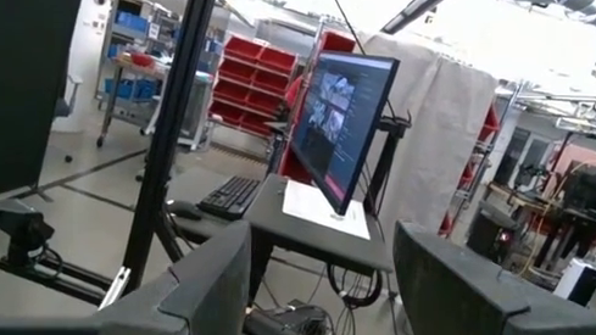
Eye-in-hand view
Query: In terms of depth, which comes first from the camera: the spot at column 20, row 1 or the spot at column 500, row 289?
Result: The spot at column 500, row 289 is the nearer one.
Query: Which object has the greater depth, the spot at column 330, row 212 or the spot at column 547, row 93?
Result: The spot at column 547, row 93 is the more distant one.
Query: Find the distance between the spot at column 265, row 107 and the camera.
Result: It's about 20.7 feet away.
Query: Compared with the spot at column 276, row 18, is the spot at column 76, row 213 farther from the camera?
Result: no
